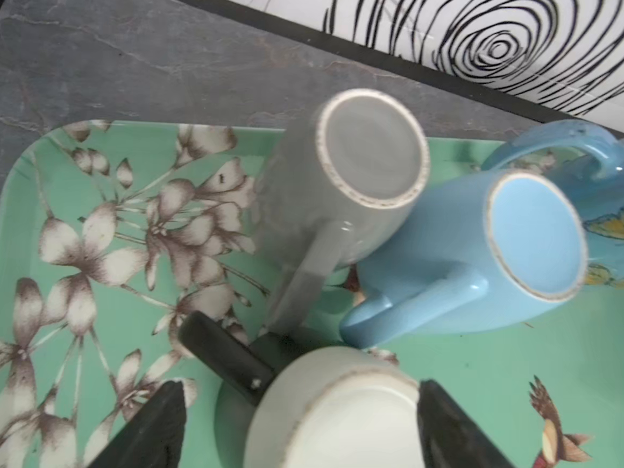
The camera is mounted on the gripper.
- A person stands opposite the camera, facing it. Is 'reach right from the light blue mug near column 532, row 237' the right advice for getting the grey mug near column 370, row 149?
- Yes.
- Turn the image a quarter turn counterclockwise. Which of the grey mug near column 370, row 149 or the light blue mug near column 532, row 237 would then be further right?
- The light blue mug.
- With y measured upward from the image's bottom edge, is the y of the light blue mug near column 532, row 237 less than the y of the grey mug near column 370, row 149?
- Yes.
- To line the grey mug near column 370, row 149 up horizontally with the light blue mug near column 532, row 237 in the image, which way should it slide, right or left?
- Right.
